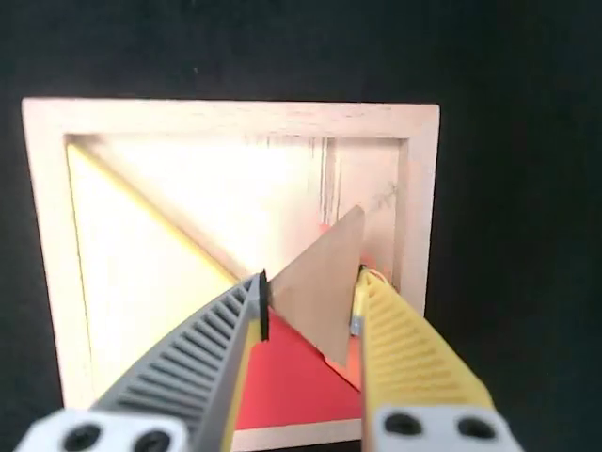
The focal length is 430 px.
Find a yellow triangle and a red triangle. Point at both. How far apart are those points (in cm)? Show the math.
Yellow triangle: pixel (147, 277), depth ≈ 13.3 cm
Red triangle: pixel (292, 386), depth ≈ 14.9 cm
Difference in the image plane ≈ 6.0 cm
Depth difference = 14.9 − 13.3 = 1.6 cm
Total distance = √(difference in the image plane² + depth difference²) = √(6.0² + 1.6²) = 6.2 cm
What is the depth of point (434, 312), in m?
0.15
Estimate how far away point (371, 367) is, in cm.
9.4
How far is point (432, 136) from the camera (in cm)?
13.5
